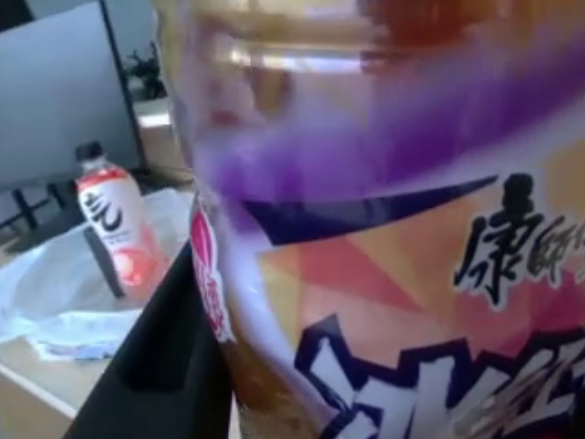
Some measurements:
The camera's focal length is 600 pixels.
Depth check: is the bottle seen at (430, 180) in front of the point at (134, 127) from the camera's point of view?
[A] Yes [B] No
A
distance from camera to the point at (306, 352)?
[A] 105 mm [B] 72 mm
B
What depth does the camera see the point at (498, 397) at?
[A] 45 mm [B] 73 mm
B
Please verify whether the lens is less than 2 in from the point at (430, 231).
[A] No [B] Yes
A
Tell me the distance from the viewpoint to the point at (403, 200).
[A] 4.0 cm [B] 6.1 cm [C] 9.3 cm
B
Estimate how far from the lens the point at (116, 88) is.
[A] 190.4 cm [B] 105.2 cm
B
